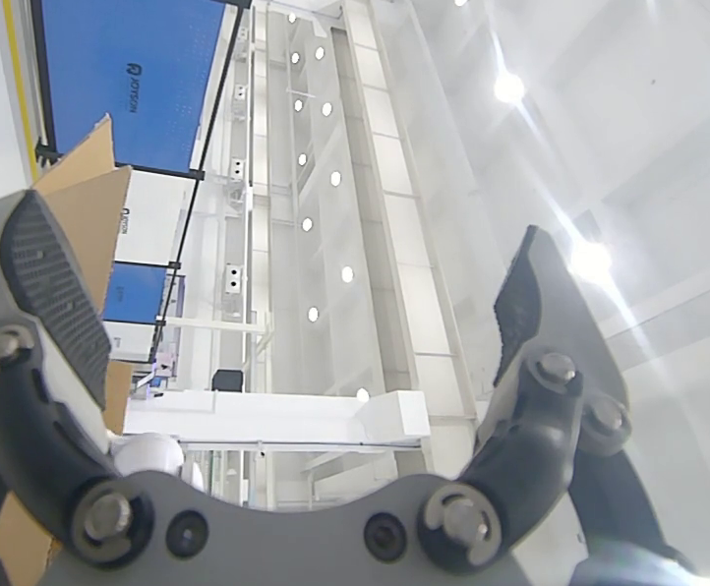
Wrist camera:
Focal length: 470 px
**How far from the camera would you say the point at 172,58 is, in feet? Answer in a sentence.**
The camera is 7.7 ft from the point at 172,58.

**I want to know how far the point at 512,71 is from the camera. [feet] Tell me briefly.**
Maybe 17.1 ft.

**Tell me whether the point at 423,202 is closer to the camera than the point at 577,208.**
No

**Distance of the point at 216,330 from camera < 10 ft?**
No

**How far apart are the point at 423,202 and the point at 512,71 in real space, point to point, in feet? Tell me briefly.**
Best guess: 6.4 ft.

